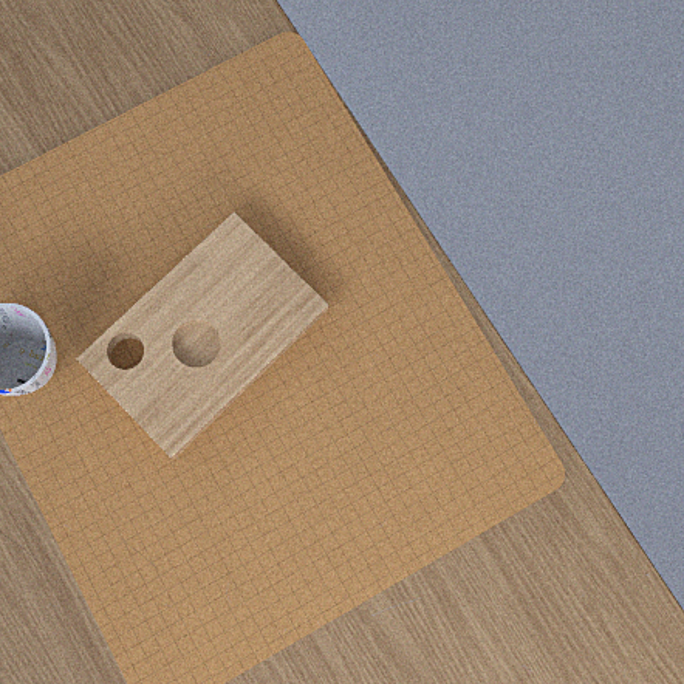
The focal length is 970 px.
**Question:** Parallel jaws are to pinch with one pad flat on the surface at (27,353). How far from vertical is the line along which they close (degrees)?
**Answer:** 0

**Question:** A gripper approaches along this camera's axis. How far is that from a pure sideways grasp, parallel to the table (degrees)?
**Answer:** 79

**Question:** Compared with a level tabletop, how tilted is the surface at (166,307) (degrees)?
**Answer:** 0

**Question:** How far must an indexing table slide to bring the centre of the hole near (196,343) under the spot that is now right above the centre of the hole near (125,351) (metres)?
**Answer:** 0.06

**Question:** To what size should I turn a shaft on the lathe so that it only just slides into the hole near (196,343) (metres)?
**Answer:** 0.04

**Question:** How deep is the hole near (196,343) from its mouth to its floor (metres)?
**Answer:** 0.01

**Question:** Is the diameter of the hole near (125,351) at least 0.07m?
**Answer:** No.

